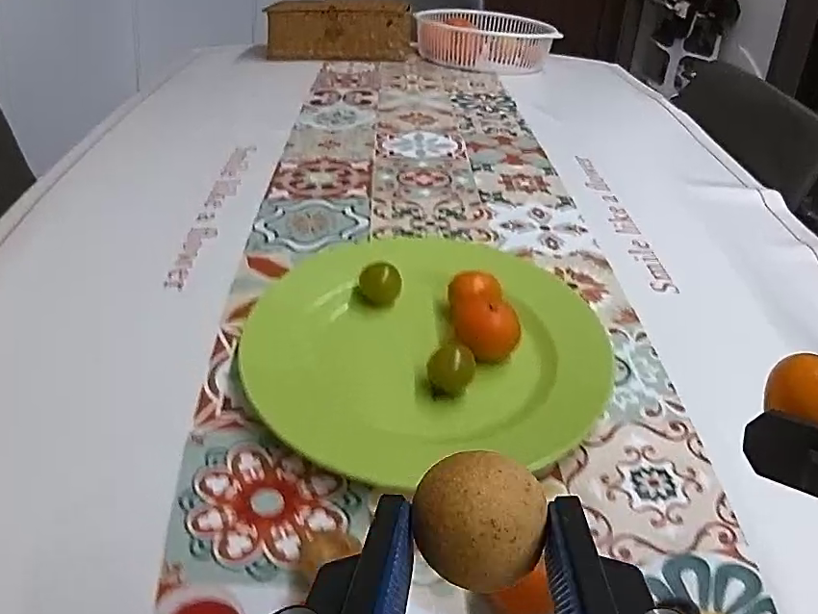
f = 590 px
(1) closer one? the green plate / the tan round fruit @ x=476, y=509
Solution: the tan round fruit
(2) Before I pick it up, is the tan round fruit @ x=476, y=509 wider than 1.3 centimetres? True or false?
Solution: true
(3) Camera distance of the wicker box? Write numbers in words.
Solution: eighty-seven centimetres
